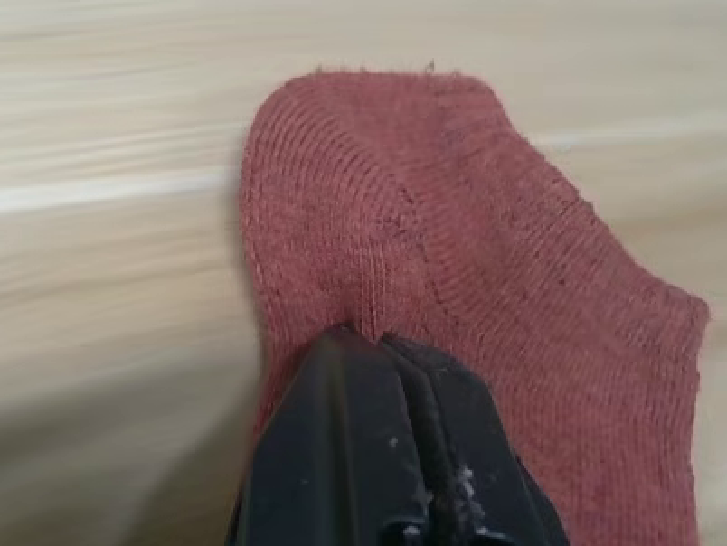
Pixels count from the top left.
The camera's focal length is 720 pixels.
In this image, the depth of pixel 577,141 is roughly 6.5 in.
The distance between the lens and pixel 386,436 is 2.7 in.
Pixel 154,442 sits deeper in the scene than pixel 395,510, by 1.4 in.
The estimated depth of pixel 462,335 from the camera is 4.5 in.
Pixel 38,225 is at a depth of 4.1 in.
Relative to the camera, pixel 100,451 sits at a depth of 3.6 in.
